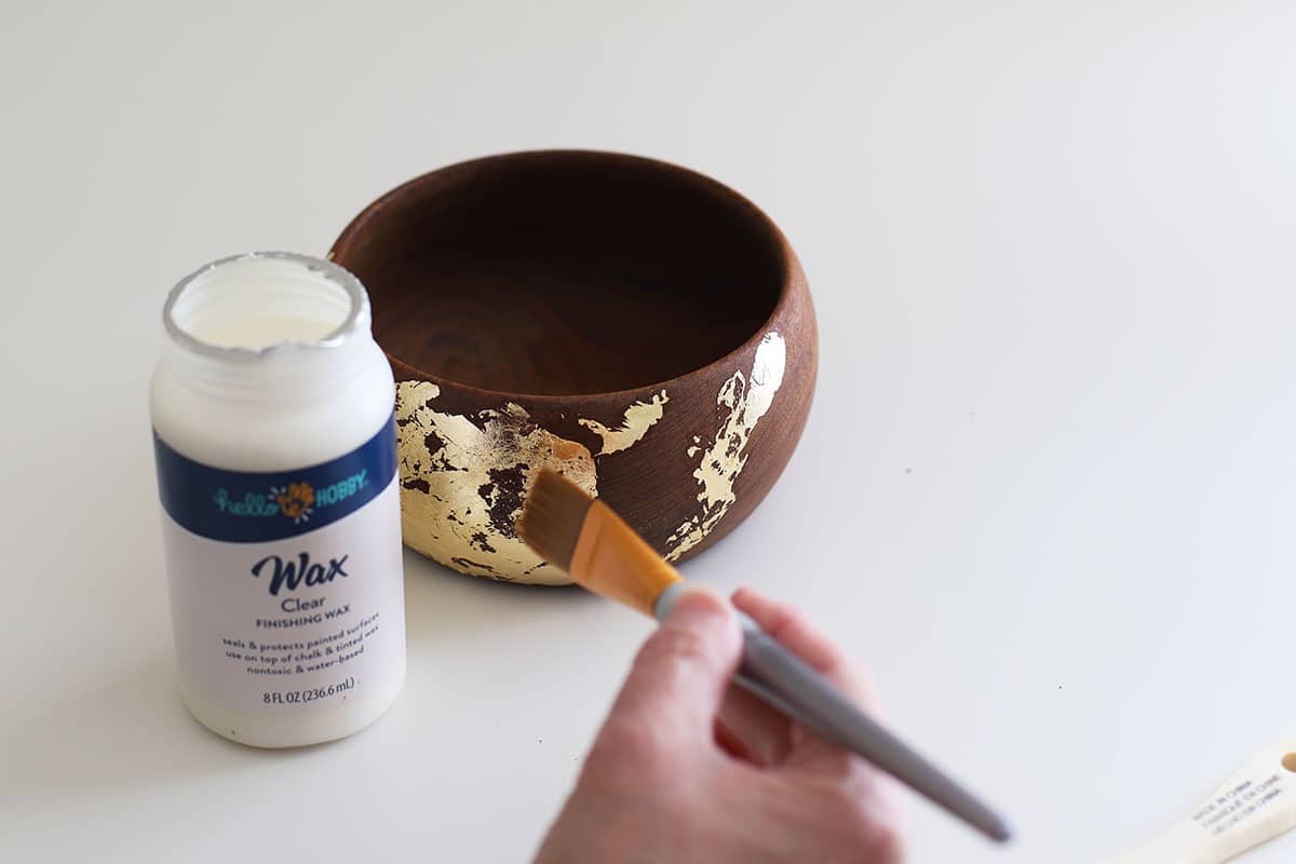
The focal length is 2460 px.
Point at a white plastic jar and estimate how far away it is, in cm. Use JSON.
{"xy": [279, 501], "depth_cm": 57.3}
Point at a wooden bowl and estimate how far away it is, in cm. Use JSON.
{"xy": [583, 349], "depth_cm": 74.9}
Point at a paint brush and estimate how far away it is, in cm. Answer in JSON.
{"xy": [763, 656], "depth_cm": 52.9}
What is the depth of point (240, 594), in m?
0.587
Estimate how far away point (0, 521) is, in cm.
69.1
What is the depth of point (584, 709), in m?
0.643
